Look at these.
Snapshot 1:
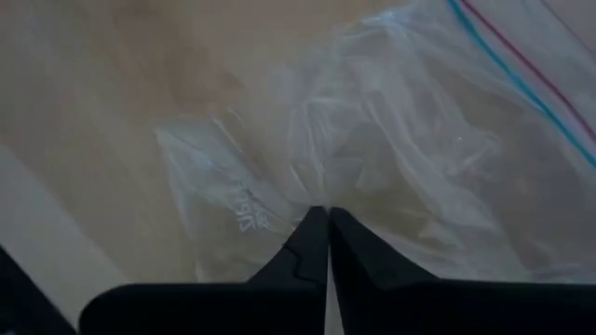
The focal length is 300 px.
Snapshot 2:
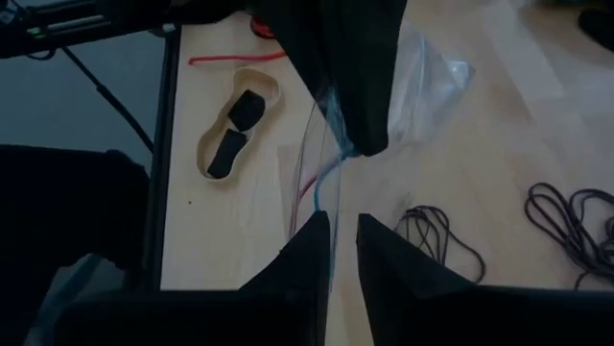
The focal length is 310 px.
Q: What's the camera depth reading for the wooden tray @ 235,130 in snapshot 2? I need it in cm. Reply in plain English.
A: Approximately 33.4 centimeters.
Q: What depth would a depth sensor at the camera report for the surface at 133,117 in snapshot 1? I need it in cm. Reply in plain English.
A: Roughly 10.9 centimeters from the viewpoint.
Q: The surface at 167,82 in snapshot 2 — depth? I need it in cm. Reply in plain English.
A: The depth is 39.0 centimeters.
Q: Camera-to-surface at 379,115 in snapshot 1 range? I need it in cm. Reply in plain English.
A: The camera is 10.5 centimeters from the surface at 379,115 in snapshot 1.
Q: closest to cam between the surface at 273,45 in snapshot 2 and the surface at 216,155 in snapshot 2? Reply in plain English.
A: That's the surface at 216,155 in snapshot 2.
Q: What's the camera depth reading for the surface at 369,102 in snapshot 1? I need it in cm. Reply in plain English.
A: I'd estimate 10.6 centimeters.
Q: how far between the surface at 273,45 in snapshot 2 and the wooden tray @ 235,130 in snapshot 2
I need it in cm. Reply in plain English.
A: Around 13.4 centimeters, point to point.
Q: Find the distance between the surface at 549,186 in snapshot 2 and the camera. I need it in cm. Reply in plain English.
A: Estimated at 27.5 centimeters.
